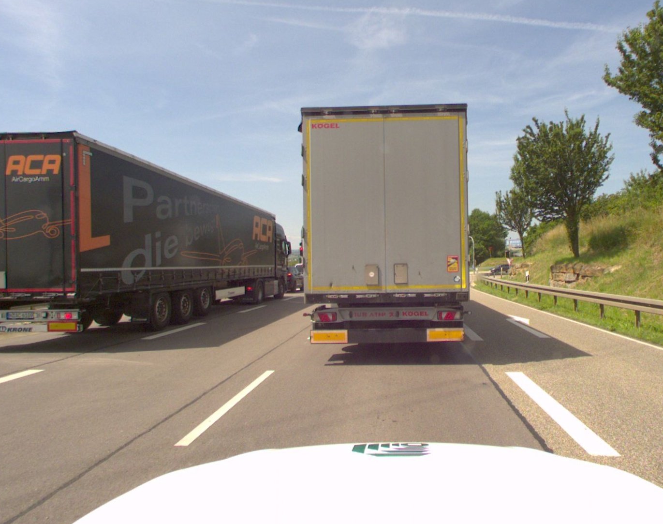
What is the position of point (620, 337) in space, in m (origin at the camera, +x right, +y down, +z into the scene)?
(6.12, 1.58, 9.28)

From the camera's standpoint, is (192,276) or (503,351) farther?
(192,276)

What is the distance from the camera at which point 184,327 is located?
12.8 meters

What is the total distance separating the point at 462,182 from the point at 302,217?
2.50 m

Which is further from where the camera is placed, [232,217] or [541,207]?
[541,207]

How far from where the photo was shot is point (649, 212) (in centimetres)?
1932

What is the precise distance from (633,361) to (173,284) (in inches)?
410

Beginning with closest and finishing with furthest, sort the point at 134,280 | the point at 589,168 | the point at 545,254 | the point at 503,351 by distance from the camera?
the point at 503,351 → the point at 134,280 → the point at 589,168 → the point at 545,254

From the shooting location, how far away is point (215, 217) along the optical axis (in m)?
15.3

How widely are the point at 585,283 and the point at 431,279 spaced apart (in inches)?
622

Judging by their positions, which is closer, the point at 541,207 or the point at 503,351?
the point at 503,351

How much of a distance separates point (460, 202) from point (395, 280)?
1.55m

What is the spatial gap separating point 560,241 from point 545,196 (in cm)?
921

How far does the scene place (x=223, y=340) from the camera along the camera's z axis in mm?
10131

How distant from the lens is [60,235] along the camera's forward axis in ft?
29.3

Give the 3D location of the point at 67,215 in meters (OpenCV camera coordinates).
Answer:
(-4.45, -0.79, 8.60)

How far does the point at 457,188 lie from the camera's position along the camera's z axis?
6.70 metres

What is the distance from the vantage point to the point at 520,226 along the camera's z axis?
111 feet

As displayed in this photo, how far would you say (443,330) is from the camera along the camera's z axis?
280 inches

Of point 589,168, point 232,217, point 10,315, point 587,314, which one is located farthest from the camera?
point 589,168

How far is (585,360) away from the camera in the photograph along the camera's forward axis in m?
7.09

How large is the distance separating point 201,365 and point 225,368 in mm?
446

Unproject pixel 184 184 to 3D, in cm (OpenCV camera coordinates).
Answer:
(-390, -209, 1333)
